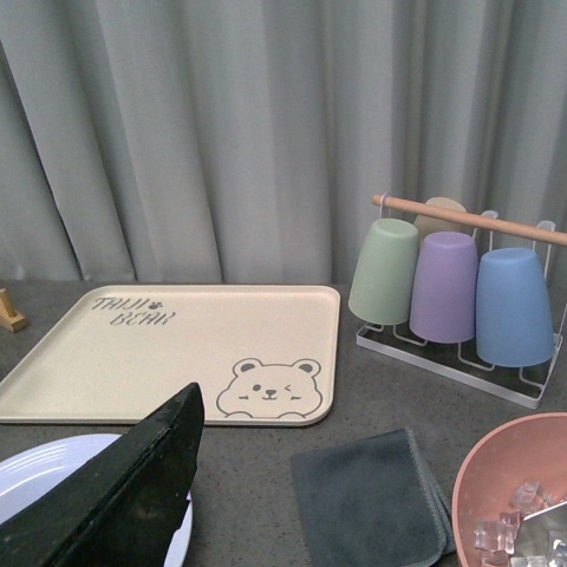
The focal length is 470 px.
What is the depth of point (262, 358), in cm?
58.3
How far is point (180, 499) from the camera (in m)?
0.089
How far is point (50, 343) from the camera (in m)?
0.615
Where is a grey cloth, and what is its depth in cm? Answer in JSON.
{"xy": [367, 502], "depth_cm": 39.9}
